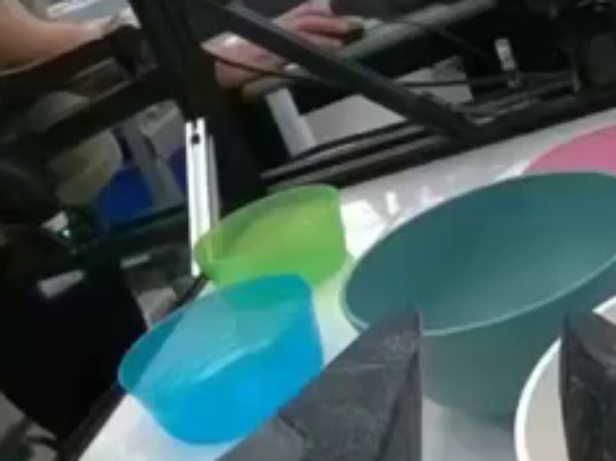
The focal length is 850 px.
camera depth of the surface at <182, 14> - 81.3 centimetres
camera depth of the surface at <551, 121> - 73.3 centimetres
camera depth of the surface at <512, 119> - 74.0 centimetres
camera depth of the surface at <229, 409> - 47.3 centimetres
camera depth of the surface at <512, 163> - 69.1 centimetres
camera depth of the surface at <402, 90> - 76.3 centimetres
